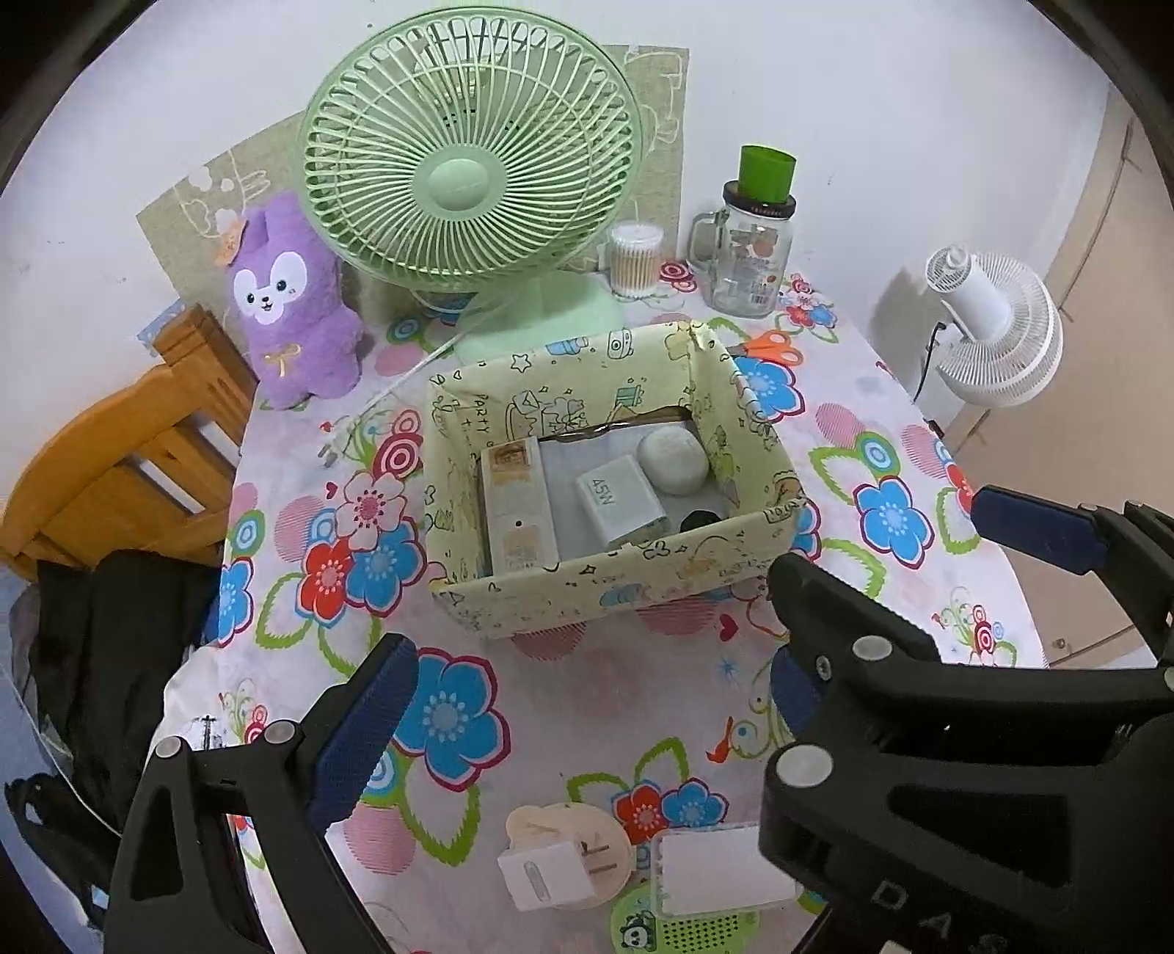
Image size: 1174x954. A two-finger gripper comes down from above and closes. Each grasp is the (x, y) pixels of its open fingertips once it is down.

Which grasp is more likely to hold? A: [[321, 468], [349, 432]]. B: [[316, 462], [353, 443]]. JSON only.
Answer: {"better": "B", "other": "finger_hits_object"}

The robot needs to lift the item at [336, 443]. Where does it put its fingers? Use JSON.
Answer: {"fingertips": [[318, 440], [361, 444]]}

